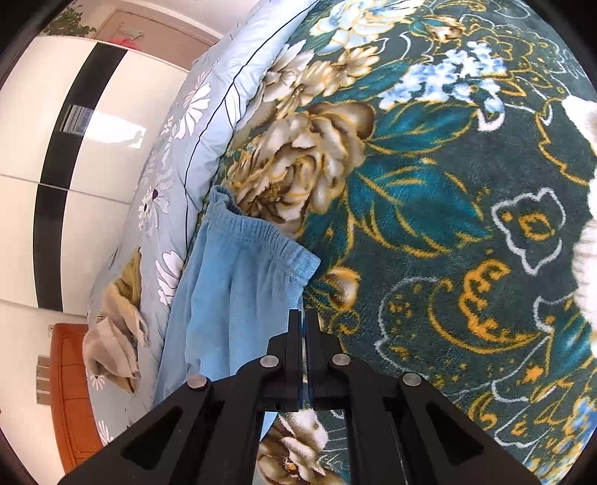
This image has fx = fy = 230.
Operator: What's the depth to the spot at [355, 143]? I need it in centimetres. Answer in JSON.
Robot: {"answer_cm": 16.9}
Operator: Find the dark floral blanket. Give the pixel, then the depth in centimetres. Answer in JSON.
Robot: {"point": [429, 187], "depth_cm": 12.6}
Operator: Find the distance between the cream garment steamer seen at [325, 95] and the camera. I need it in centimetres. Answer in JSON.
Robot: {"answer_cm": null}
